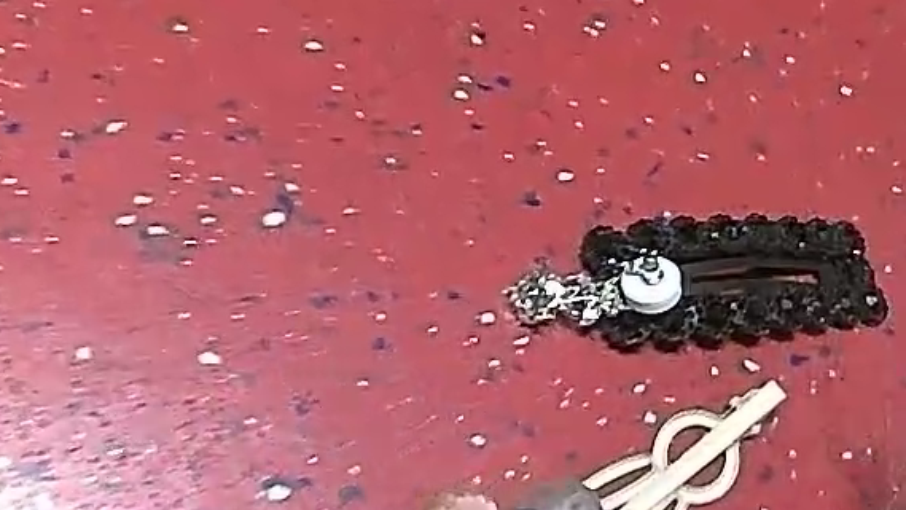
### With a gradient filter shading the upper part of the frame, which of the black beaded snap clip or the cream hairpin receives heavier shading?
The black beaded snap clip

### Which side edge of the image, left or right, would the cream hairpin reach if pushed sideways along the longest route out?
Left

